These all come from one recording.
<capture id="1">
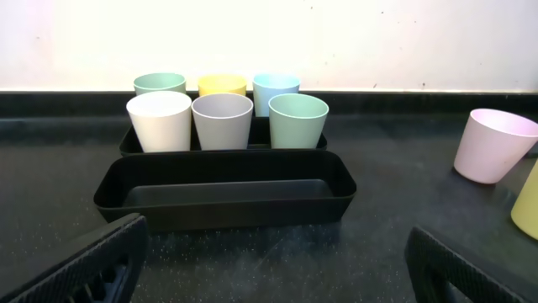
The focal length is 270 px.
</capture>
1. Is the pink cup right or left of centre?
right
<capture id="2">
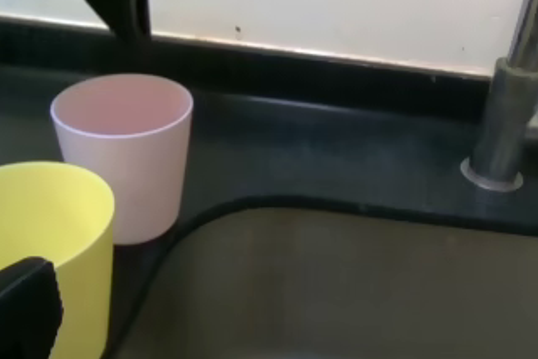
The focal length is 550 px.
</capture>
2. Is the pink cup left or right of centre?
left
